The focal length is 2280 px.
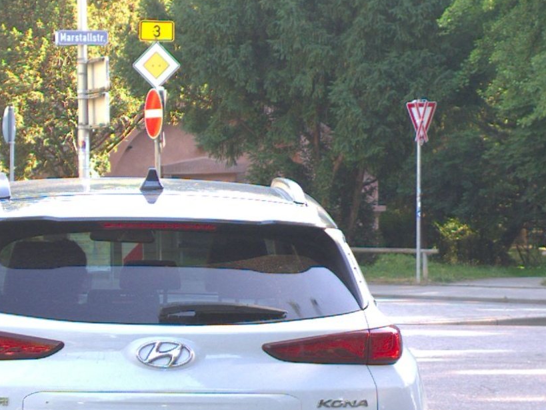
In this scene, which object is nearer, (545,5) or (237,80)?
(545,5)

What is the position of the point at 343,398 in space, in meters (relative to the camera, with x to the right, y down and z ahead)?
(0.20, 0.54, 6.43)

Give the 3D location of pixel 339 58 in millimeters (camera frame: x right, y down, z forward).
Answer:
(1194, -2610, 41009)

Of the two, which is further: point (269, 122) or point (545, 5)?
point (269, 122)

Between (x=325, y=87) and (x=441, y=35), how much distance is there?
7.42 feet

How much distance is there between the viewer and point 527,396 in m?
17.8

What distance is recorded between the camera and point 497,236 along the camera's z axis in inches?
2909

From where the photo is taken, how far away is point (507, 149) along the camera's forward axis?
6338 centimetres

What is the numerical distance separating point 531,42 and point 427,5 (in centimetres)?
219

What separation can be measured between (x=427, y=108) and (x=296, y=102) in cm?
598

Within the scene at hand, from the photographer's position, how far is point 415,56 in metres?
40.5

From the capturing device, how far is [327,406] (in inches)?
252

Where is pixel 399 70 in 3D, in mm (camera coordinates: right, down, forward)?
(2207, -2336, 40117)

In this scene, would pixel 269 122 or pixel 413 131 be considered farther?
pixel 269 122

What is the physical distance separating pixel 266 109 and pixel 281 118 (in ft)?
1.10

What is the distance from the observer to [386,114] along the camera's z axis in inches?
1606

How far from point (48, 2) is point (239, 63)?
897 cm

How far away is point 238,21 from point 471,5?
429 cm

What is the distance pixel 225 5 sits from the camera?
138ft

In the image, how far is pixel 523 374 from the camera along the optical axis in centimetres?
1974

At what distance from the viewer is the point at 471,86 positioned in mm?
40254
